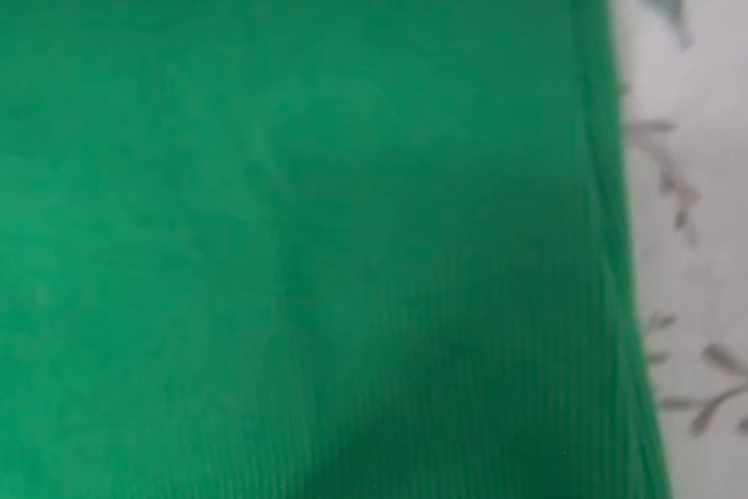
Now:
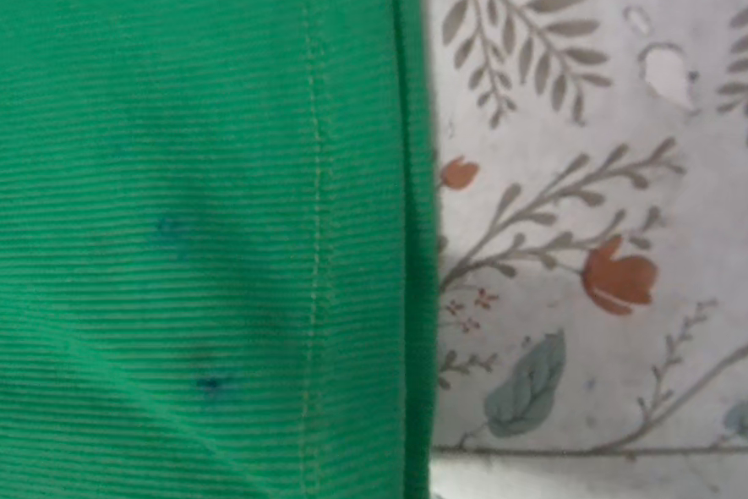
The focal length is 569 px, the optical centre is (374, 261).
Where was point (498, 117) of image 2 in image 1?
out of view
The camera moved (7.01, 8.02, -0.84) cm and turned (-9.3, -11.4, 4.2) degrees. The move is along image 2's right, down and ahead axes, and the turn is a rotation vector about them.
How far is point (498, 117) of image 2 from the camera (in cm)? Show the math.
In image 1: out of view, so can't triangulate
Depth ≈ 9.8 cm
